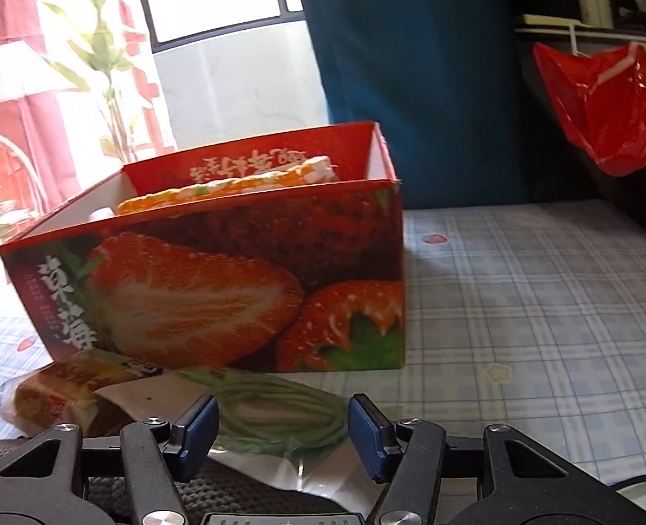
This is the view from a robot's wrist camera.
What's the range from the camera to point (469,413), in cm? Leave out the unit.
21.9
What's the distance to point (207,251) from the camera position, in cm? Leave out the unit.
23.2
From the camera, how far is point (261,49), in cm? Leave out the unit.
185.8
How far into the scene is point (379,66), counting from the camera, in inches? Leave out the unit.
18.9
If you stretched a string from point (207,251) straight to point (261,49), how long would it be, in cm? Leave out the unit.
197.4
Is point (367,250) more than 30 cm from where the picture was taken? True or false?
False.
